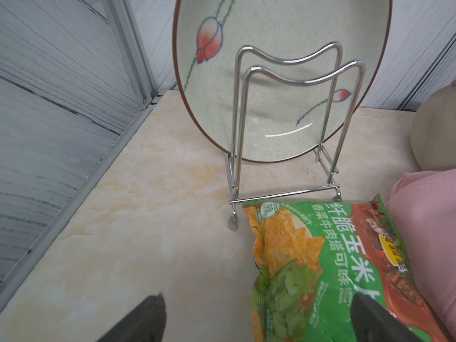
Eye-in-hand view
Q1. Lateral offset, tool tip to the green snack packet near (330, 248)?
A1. I'd say 5.7 cm right.

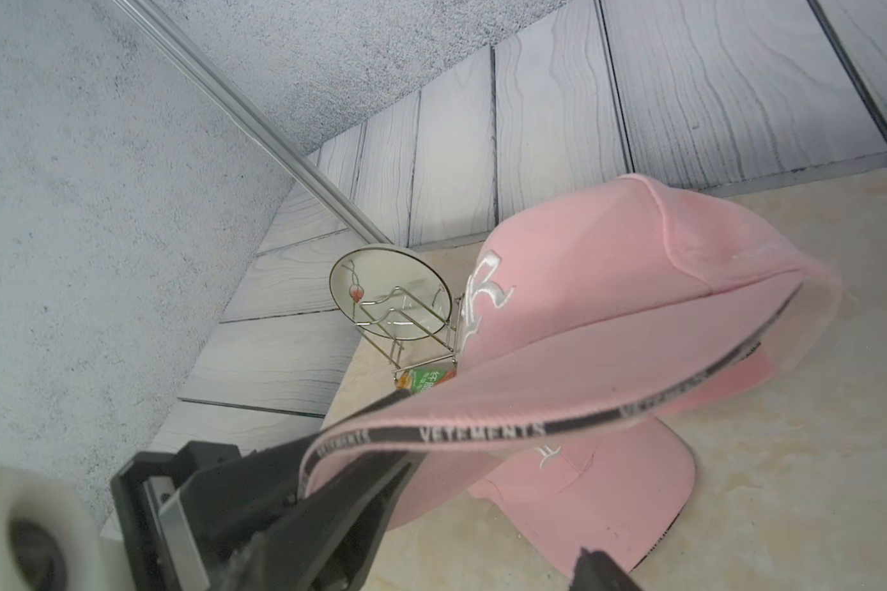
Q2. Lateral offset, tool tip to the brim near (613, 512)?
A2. I'd say 16.7 cm right.

